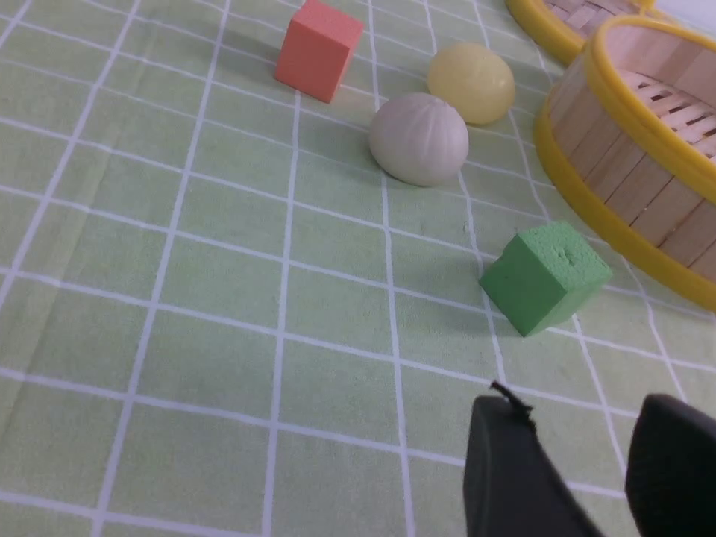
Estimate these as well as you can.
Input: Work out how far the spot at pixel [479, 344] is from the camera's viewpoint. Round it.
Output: 29 cm.
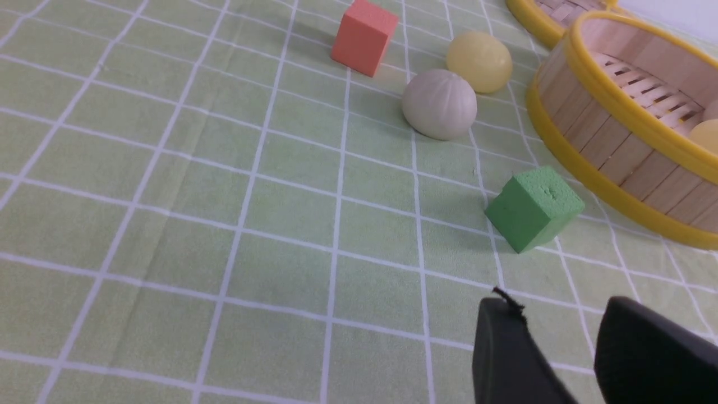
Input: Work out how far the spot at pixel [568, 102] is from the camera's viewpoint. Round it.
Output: 38 cm.
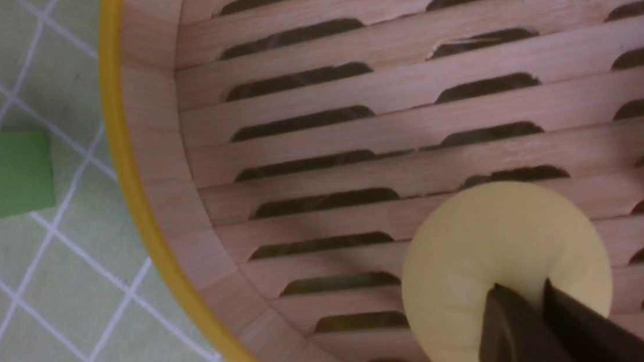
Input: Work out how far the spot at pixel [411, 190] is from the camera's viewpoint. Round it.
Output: 18 cm.
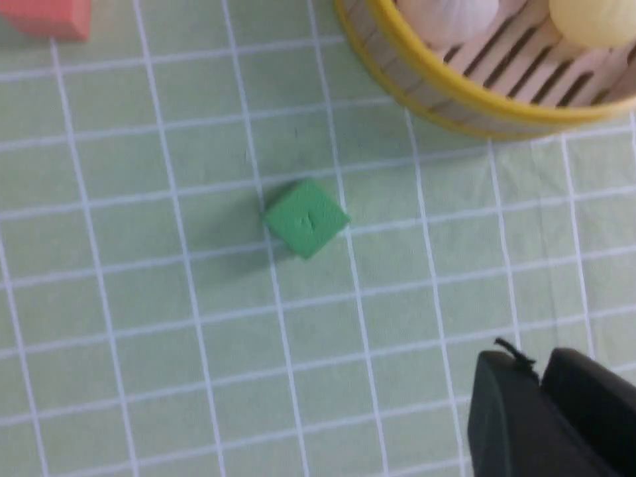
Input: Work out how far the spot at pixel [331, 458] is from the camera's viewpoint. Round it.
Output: 35 cm.
